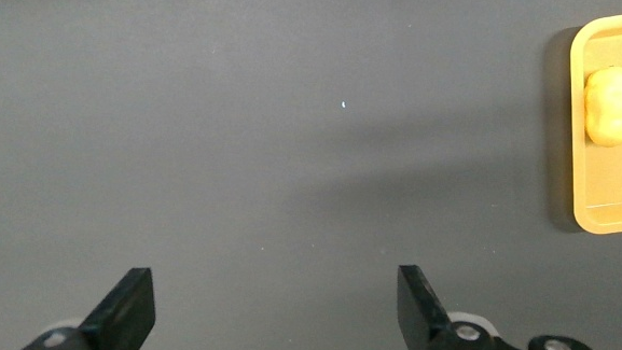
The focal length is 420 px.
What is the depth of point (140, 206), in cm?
54.5
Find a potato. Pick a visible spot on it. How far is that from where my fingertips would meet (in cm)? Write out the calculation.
Where the fingertips would meet: pixel (276, 293), depth ≈ 16.4 cm
Potato: pixel (614, 105), depth ≈ 45.4 cm
Forward = object depth - fingertip depth = 45.4 - 16.4 = 29.0 cm
Right of the fingertips ≈ 35.3 cm
Down from the fingertips ≈ -9.6 cm
Total distance = √(forward² + right² + down²) = √(29.0² + 35.3² + (-9.6)²) = 46.7 cm
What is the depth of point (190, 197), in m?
0.541
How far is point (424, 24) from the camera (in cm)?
49.3
